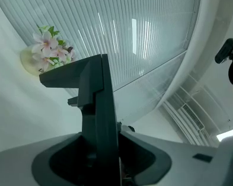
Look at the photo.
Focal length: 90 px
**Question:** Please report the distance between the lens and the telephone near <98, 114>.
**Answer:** 9.3 cm

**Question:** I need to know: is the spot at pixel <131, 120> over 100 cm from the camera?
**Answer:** yes

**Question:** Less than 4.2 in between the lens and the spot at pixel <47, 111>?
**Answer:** no

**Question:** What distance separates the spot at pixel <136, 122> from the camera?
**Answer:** 261.1 cm

